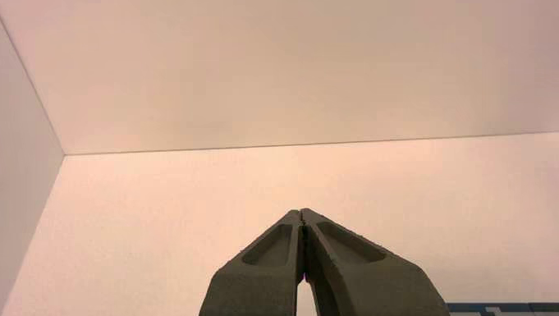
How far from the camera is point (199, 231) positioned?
20.82 inches

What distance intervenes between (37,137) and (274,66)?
0.38 meters

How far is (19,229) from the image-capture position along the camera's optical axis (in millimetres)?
480

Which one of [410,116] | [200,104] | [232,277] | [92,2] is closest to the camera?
[232,277]

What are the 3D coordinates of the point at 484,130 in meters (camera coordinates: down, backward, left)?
(-0.056, -0.712, -0.412)

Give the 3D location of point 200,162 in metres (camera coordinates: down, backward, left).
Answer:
(0.009, -0.623, 0.138)

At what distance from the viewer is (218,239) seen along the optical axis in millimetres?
522

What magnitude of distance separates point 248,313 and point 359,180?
0.57 meters

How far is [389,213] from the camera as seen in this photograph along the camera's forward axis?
1.893ft

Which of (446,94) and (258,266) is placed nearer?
(258,266)

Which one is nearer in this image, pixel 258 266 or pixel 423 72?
pixel 258 266

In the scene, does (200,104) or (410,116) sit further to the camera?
(410,116)

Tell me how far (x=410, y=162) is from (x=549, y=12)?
0.31 m

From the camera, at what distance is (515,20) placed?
1.798ft

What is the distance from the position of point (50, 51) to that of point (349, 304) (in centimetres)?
56.1

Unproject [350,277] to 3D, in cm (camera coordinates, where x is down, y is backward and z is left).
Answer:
(2.8, -8.2, -1.6)

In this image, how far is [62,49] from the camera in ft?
1.61

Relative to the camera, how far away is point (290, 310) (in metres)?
0.07

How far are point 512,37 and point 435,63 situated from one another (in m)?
0.12

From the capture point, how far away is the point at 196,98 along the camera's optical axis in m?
0.57

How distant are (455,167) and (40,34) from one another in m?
0.69

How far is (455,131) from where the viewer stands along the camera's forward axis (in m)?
0.71

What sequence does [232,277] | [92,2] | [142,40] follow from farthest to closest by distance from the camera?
[142,40], [92,2], [232,277]
